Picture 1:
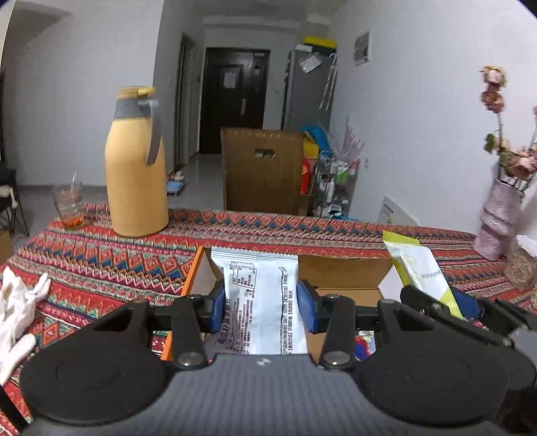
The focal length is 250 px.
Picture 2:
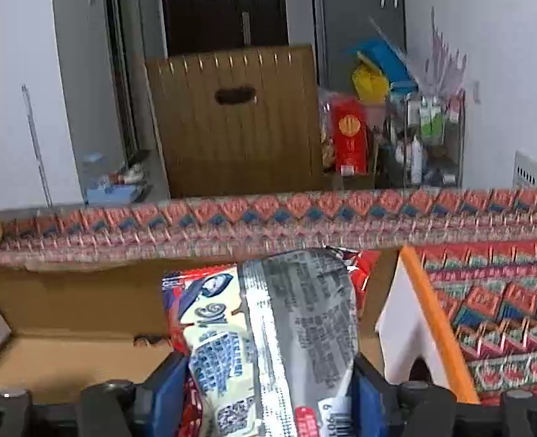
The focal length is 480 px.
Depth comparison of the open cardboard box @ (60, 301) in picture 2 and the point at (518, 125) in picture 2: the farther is the point at (518, 125) in picture 2.
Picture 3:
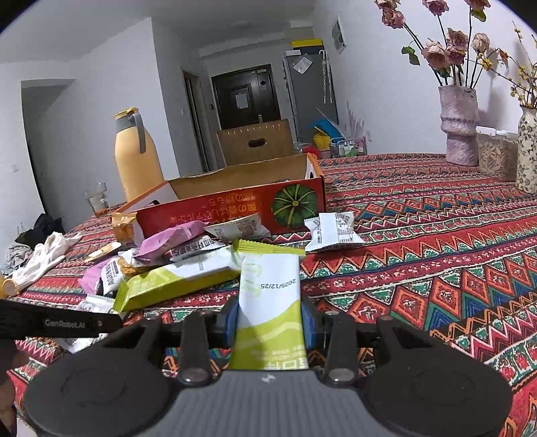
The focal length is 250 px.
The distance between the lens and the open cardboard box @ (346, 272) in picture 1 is 39.5cm.
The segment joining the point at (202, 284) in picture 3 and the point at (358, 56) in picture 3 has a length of 209.9cm.
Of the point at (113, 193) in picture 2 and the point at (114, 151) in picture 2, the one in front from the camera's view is the point at (113, 193) in picture 2.
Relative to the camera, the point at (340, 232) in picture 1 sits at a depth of 60.7cm.
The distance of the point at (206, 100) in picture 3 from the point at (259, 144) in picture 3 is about 357.5cm.
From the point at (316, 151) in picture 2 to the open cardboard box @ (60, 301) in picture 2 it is 87.4cm.
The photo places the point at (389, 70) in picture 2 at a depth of 245.7cm.
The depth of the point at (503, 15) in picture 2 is 134.3cm.
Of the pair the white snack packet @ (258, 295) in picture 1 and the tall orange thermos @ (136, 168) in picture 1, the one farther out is the tall orange thermos.
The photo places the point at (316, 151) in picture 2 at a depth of 113.2cm.
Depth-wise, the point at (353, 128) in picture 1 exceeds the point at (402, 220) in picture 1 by 81.1cm.
